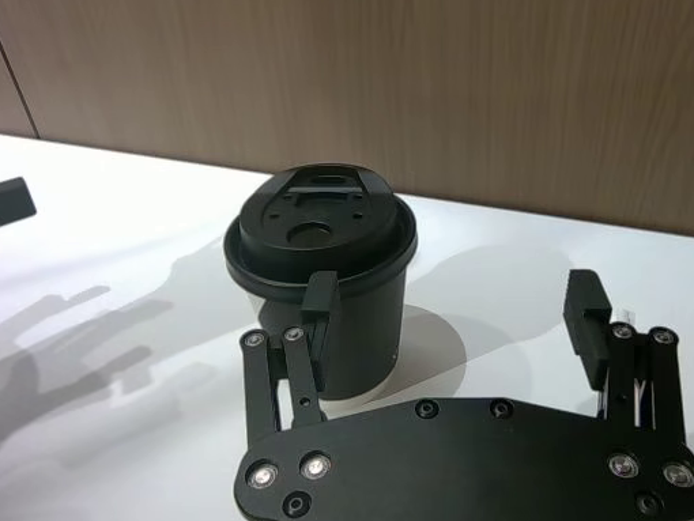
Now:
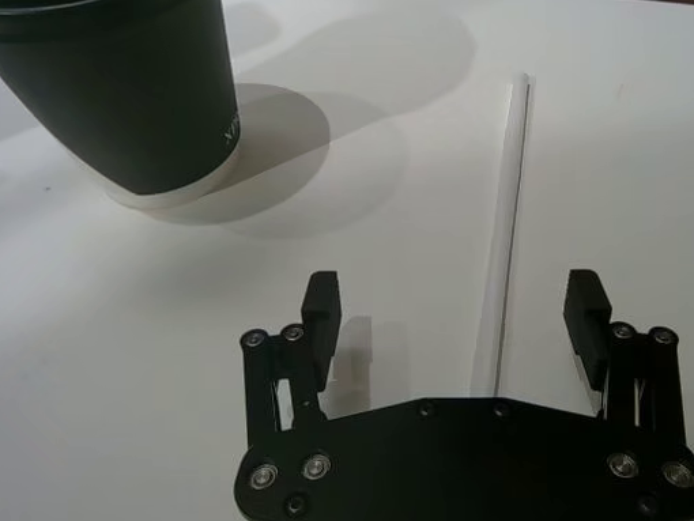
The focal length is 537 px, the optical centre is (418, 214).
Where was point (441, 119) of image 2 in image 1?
[557, 345]
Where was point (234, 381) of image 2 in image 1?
out of view
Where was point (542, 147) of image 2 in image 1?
hidden
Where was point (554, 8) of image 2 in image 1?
[646, 246]
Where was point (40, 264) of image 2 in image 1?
[244, 453]
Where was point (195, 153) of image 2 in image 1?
[371, 372]
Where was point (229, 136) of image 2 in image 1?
[394, 357]
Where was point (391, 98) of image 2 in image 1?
[513, 324]
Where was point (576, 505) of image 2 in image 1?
on the gripper
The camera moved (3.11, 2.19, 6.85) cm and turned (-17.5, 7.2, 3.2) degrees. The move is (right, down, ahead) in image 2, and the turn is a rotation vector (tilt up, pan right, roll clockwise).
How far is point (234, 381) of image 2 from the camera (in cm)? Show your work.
Match in image 1: out of view, so can't triangulate
Depth by eye ≈ 17.7 cm
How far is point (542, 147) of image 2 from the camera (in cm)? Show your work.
Match in image 1: hidden, so can't triangulate
Depth by eye ≈ 25.3 cm
